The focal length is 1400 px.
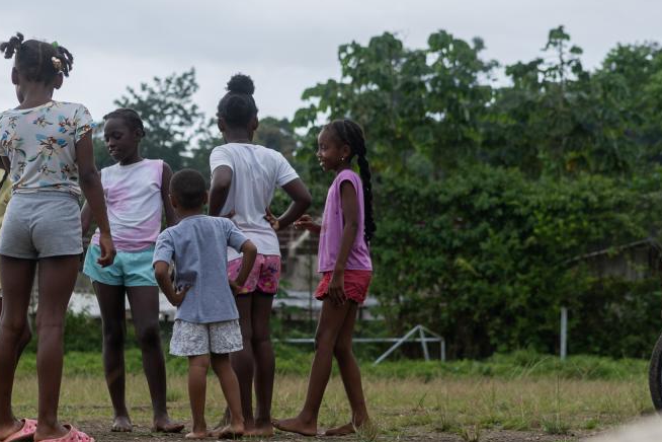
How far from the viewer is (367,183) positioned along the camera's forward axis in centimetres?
839

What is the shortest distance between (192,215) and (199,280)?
44 cm

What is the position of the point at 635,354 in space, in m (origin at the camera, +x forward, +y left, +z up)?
(18.76, -4.09, -1.79)

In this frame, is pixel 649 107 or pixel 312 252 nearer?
pixel 312 252

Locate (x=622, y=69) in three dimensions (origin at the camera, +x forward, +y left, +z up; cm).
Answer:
(2513, -522, 271)

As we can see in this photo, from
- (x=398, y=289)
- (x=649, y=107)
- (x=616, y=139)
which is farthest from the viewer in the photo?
(x=649, y=107)

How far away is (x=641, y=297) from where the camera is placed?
1881 cm

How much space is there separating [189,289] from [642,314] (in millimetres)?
11888

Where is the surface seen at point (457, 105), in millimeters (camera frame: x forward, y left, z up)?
(20391, -1837, 1673)

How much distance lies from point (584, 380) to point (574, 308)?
4.01 meters

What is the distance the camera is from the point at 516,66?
70.0ft

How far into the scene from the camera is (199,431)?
7969 mm

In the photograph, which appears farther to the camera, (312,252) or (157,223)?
(312,252)

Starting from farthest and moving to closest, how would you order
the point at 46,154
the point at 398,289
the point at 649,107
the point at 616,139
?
the point at 649,107
the point at 616,139
the point at 398,289
the point at 46,154

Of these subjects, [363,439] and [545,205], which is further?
[545,205]

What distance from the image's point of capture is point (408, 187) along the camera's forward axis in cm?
1851

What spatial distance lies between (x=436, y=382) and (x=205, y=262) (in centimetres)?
651

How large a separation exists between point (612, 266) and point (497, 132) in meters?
2.87

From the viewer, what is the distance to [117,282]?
8.39m

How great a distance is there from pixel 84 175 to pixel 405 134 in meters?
13.1

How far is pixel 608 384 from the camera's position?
13.7 metres

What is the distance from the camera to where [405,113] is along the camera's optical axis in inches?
795

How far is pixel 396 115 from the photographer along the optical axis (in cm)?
2012
